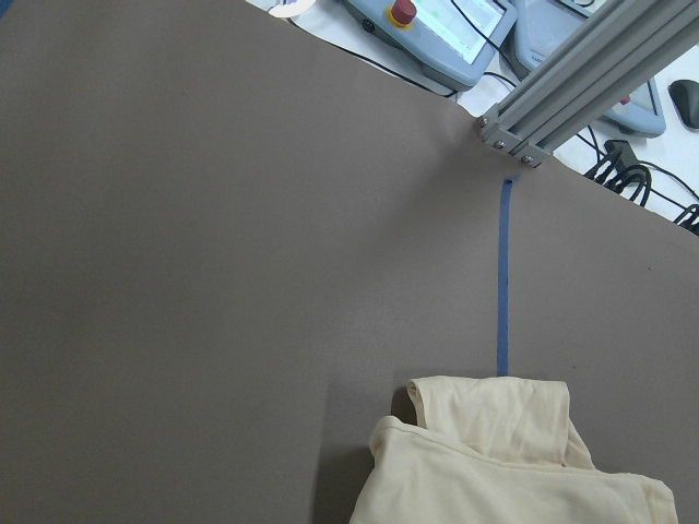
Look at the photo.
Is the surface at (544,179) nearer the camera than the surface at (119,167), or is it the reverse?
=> the surface at (119,167)
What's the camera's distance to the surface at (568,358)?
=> 16.2 inches
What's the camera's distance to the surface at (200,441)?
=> 10.7 inches
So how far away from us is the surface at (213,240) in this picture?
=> 12.5 inches
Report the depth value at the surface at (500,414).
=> 13.9 inches
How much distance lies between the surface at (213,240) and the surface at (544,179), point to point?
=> 12.9 inches
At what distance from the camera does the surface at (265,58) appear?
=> 15.5 inches
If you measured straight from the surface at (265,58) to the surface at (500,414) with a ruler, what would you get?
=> 12.5 inches
